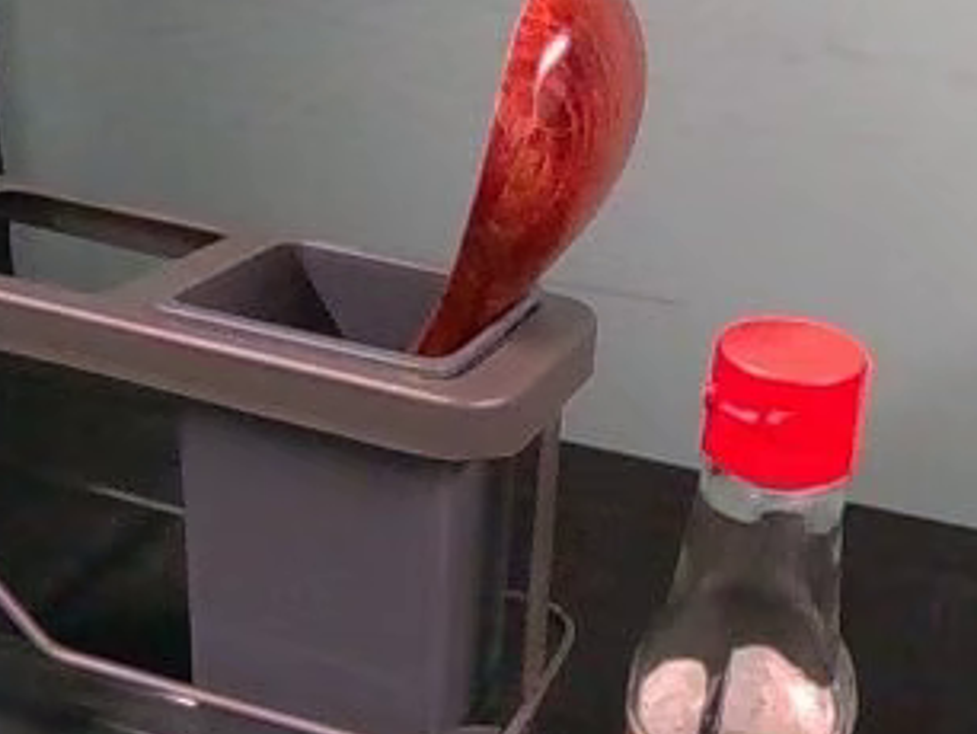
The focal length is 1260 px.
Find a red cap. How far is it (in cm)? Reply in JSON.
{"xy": [783, 400], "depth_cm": 22.0}
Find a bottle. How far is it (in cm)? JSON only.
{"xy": [742, 713], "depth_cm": 24.2}
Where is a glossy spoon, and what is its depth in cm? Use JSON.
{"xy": [569, 97], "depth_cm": 21.6}
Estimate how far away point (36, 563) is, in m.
0.427
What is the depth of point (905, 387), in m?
0.830
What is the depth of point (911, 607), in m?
0.460
